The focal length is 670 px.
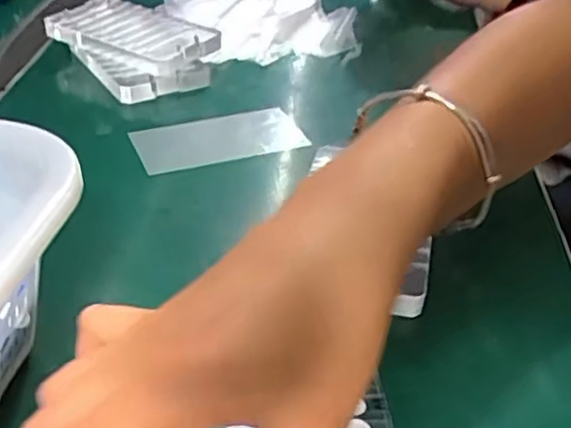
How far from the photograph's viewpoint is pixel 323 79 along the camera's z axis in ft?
1.684

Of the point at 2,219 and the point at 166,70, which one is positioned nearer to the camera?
the point at 2,219

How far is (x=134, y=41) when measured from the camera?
1.656 ft

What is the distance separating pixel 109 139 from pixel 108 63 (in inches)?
3.65

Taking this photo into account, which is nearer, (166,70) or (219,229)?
(219,229)

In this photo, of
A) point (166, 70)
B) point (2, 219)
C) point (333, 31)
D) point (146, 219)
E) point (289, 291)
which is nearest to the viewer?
point (289, 291)

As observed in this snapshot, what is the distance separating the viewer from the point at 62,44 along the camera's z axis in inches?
20.66

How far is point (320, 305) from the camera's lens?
0.189 metres

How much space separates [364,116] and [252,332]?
0.431ft

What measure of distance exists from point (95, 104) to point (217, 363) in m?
0.346

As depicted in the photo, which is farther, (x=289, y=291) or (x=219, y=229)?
(x=219, y=229)

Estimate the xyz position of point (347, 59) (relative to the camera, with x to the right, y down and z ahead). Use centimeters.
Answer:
(4.5, -11.3, 53.7)

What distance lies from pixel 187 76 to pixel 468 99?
0.854ft

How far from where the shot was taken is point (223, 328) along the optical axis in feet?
0.594

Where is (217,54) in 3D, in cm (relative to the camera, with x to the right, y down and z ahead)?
(-5.2, -11.5, 51.5)

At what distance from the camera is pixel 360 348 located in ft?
0.639

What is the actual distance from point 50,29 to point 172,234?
25.6 centimetres

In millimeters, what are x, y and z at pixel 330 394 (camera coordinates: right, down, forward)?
(13, 52, 189)

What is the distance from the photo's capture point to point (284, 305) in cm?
18.5

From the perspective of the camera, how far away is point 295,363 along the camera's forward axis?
18.3 cm

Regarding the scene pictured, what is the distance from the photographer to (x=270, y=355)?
0.179 meters

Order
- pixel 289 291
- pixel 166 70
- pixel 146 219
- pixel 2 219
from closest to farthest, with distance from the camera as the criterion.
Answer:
pixel 289 291 < pixel 2 219 < pixel 146 219 < pixel 166 70
